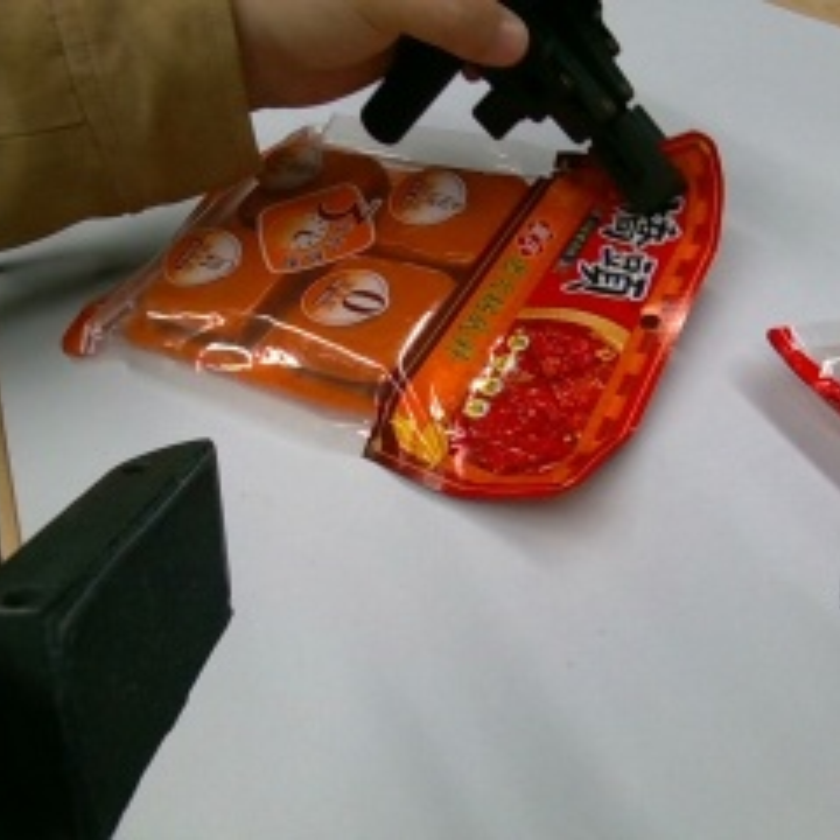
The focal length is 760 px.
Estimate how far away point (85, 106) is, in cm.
29.5
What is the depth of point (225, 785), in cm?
20.5
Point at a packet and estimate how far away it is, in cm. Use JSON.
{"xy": [449, 302], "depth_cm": 30.6}
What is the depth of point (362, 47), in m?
0.310
